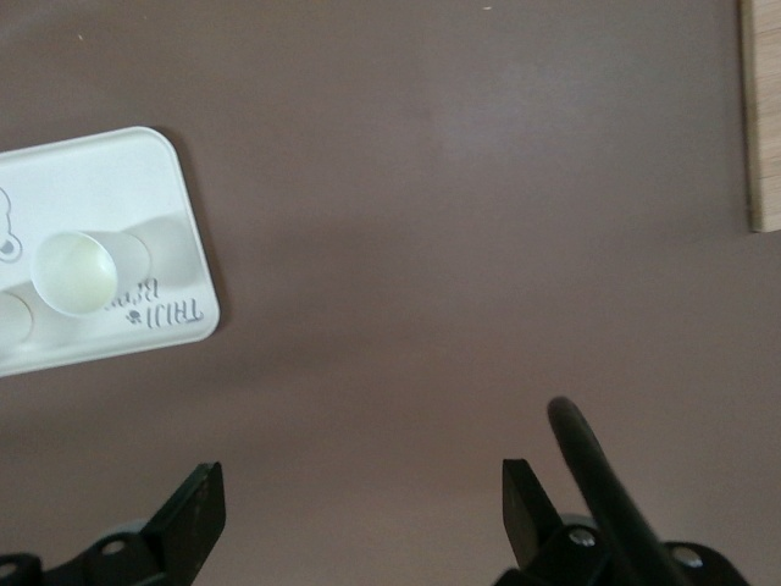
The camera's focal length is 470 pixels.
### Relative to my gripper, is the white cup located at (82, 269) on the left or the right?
Left, I think.

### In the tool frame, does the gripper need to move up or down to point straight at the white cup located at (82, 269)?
It's up.

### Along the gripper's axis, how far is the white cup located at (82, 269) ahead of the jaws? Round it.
Close to 27 centimetres.

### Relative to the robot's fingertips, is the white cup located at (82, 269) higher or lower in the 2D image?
The white cup located at (82, 269) is higher in the 2D image.

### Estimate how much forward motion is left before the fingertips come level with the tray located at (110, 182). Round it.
Approx. 33 centimetres.

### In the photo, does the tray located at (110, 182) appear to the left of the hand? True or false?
true

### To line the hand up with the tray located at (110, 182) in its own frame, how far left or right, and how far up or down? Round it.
Move the gripper 27 centimetres left and 14 centimetres up.

